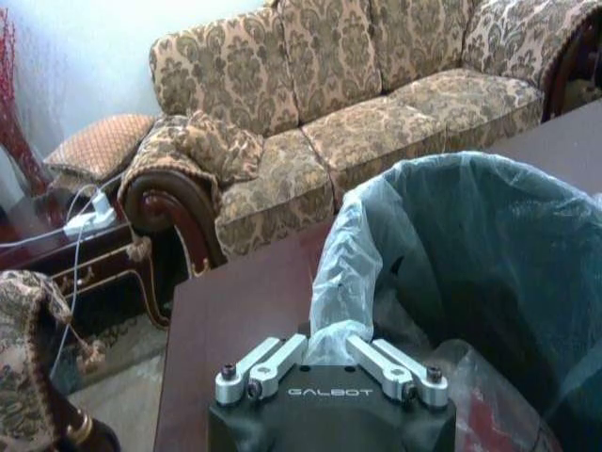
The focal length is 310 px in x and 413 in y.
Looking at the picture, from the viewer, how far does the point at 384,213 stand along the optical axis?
0.994ft

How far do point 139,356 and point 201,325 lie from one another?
0.972m

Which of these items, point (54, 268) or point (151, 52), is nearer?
point (54, 268)

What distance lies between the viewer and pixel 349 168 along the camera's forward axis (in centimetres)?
140.2

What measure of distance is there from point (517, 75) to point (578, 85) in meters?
0.285

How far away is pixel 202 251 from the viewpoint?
1.421 meters

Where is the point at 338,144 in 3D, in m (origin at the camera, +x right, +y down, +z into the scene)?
(0.167, -0.318, 1.535)

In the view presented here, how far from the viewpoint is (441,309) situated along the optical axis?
1.135ft

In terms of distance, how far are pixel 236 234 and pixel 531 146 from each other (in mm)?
1161

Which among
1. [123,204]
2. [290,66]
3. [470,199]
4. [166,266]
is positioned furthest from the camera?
[290,66]

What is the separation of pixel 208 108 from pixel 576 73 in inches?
76.41

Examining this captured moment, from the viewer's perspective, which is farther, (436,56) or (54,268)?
(436,56)

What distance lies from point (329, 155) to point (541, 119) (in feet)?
3.584

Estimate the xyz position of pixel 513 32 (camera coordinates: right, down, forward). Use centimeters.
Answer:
(114.2, -80.8, 166.9)

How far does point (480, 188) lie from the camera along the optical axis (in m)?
0.293

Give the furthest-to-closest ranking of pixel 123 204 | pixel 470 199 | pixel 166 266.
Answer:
pixel 166 266, pixel 123 204, pixel 470 199

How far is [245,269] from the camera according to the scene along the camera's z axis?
3.087 feet

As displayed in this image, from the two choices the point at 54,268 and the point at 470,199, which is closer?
the point at 470,199

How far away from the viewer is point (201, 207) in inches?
53.68

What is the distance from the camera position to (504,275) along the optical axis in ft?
0.973

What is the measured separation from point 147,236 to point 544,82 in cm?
197.5

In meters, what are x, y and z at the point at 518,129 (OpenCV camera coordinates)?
(1.067, -0.373, 1.518)

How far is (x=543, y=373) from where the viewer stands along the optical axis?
0.917ft
